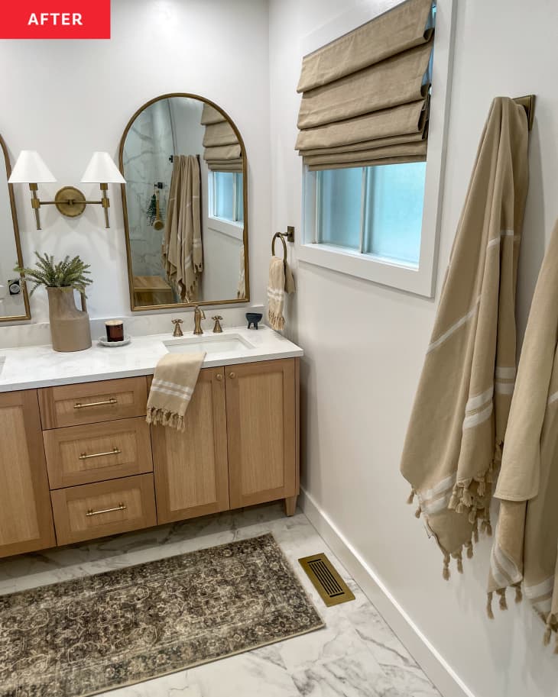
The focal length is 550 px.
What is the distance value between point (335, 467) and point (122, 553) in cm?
99

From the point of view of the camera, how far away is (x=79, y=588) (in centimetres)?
219

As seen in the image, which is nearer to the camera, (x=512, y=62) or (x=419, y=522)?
(x=512, y=62)

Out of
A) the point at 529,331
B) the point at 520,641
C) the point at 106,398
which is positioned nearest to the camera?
the point at 529,331

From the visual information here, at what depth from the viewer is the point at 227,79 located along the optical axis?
8.25ft

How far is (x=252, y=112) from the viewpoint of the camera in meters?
2.59

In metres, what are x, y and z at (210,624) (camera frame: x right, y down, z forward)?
(-0.25, 1.00, 2.00)

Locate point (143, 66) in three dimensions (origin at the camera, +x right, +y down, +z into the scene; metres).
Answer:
(-0.58, -1.20, 2.37)

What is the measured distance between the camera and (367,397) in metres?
2.02

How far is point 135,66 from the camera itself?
236cm

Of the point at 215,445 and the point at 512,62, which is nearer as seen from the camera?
the point at 512,62

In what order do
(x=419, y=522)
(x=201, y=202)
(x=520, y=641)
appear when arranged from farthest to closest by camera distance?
(x=201, y=202) → (x=419, y=522) → (x=520, y=641)

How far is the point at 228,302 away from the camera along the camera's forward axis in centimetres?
276

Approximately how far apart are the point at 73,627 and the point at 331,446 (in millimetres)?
1184

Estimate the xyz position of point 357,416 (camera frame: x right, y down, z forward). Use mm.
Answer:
(298, 259, 2109)

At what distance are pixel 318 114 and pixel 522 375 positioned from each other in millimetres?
1358

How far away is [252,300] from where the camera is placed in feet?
9.24

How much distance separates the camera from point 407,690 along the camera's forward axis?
68.9 inches

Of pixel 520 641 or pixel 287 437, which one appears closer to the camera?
pixel 520 641

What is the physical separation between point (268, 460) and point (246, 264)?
0.96 meters

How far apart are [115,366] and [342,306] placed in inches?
36.0

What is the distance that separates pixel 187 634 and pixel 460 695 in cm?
92

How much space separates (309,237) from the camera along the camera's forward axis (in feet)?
7.84
